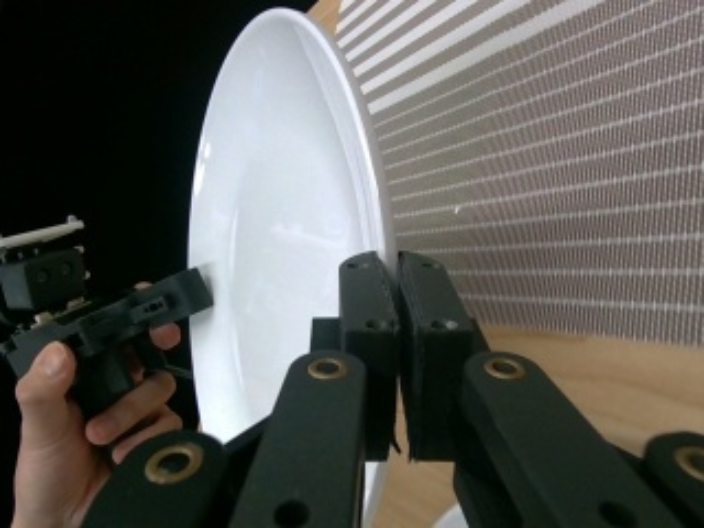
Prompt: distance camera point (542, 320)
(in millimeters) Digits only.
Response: 212

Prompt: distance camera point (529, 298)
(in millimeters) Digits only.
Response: 220

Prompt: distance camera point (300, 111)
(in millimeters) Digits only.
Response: 169

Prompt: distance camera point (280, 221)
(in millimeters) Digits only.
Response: 195

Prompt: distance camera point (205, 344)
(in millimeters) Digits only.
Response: 278

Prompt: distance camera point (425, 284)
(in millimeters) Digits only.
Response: 85

